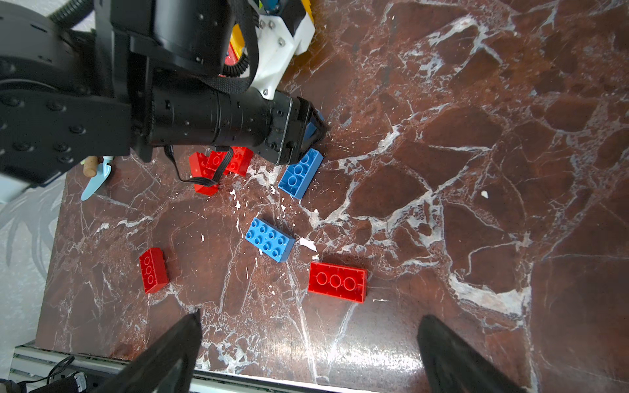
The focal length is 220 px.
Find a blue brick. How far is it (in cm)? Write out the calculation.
Location: (263, 235)
Edges: (249, 228), (289, 252)
Apparent size = √((289 − 249)² + (252 − 228)²) = 47 px
Physical size ≈ 6.6 cm
Distance = focal length × physical size / apparent size = 220 × 6.6 / 47 = 30.9 cm
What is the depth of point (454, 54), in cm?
26.6
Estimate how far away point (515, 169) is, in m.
0.222
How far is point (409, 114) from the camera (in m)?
0.273
